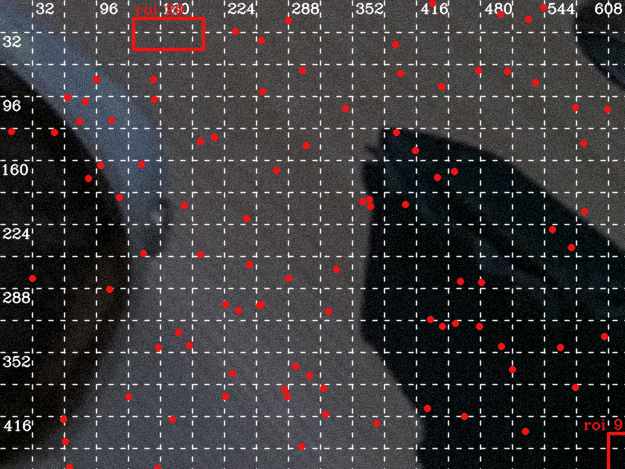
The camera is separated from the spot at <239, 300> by 0.279 meters.
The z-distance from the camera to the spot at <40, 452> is 0.197 meters.
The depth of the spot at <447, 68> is 0.360 meters.
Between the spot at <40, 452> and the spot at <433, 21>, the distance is 0.228 meters.
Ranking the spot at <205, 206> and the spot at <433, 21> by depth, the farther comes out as the spot at <433, 21>.
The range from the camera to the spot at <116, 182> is 0.172 meters.
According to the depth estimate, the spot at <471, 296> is 0.087 meters from the camera.
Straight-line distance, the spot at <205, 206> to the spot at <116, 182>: 0.118 meters.
